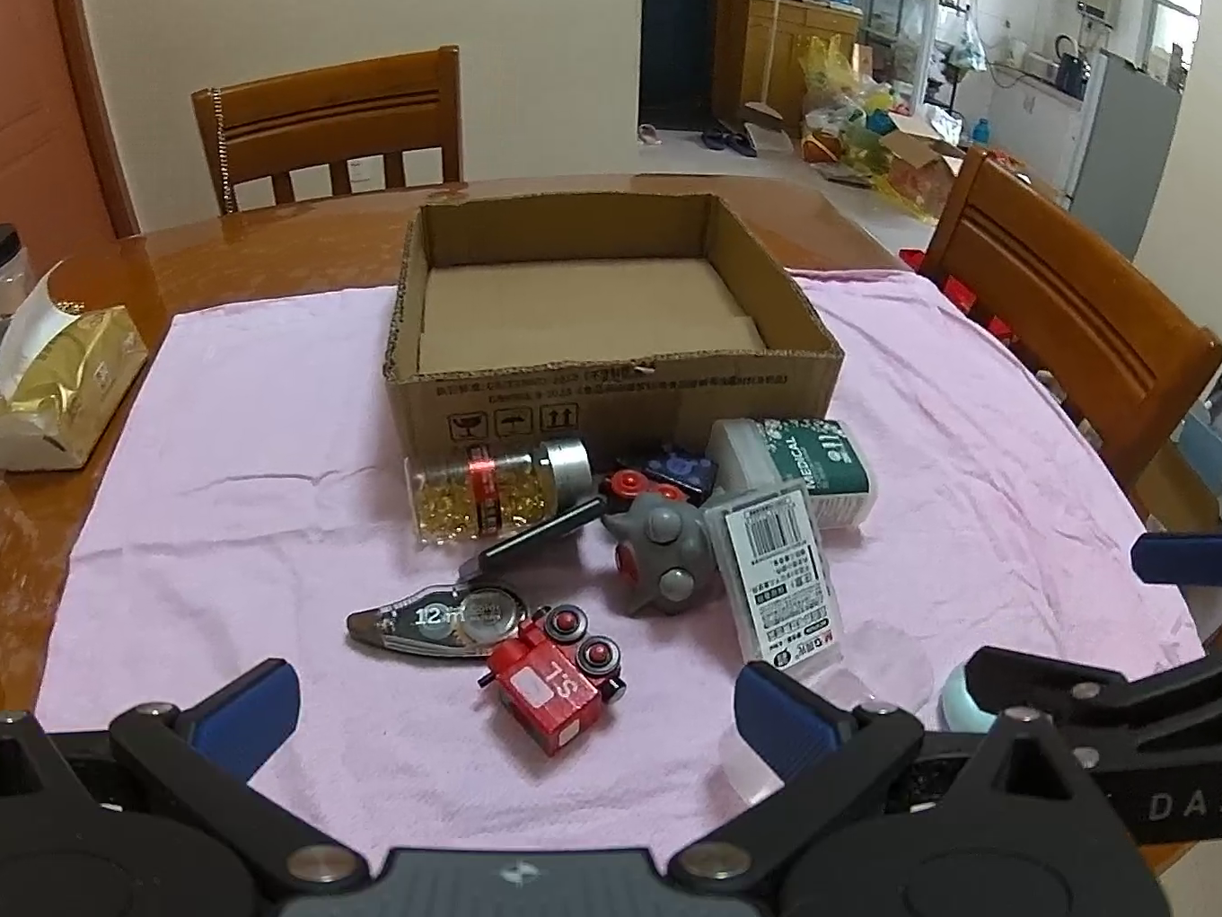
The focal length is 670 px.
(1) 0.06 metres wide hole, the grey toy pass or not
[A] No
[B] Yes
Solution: [B]
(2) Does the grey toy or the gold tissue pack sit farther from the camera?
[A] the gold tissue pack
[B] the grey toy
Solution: [A]
